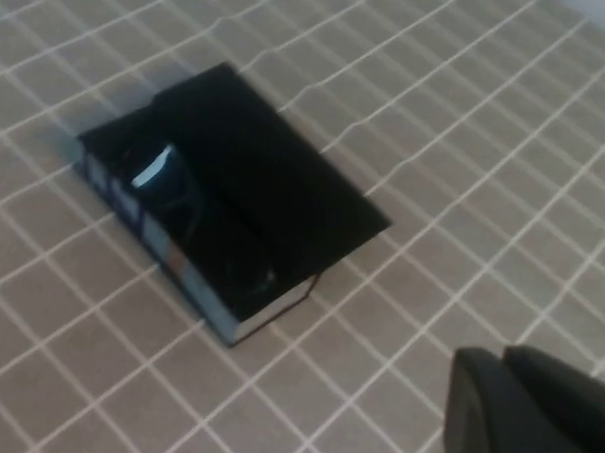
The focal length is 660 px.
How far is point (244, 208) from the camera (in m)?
0.408
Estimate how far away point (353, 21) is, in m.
0.575
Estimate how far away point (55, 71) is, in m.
0.482
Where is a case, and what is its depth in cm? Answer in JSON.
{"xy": [278, 202], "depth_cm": 41.4}
